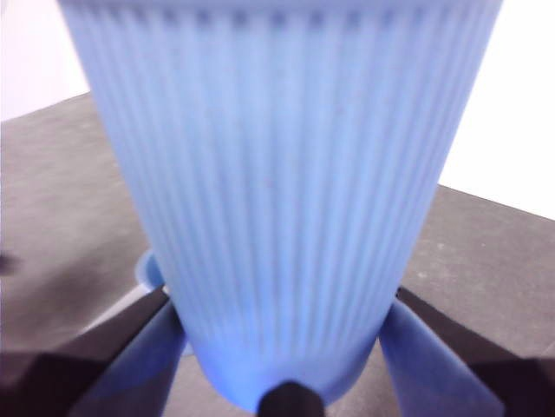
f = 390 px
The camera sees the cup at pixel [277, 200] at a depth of 2.3 inches.
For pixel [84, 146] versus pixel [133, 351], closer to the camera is pixel [133, 351].
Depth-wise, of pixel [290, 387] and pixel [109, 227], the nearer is pixel [290, 387].
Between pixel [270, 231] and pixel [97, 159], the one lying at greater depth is pixel [97, 159].
